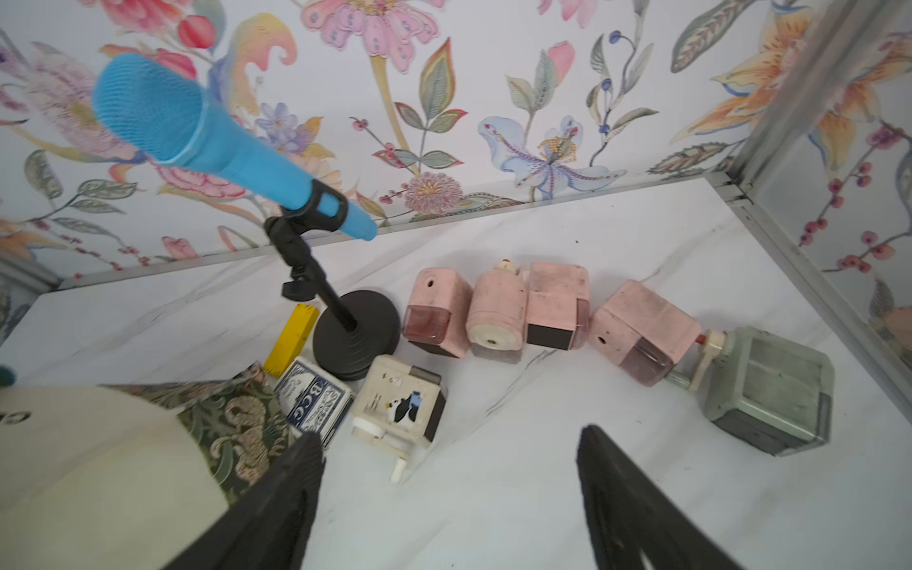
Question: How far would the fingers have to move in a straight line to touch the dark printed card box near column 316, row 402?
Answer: Approx. 30.0 cm

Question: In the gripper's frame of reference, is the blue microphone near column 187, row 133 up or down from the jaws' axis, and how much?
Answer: Up by 7.4 cm

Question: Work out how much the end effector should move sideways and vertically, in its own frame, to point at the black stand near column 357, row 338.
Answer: Left by 10.7 cm / down by 14.6 cm

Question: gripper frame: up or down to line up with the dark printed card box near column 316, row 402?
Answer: Down

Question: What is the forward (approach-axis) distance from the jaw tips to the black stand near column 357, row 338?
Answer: Approx. 24.3 cm

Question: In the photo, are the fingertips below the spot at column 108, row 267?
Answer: Yes

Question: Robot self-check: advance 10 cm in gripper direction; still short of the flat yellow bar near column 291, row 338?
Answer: Yes

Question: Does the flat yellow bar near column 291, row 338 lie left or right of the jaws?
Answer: Left

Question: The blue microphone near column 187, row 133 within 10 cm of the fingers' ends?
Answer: No

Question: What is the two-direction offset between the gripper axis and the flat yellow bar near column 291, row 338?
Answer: Left by 19.7 cm / down by 16.1 cm

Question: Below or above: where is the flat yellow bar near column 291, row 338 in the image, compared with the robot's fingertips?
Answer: Above

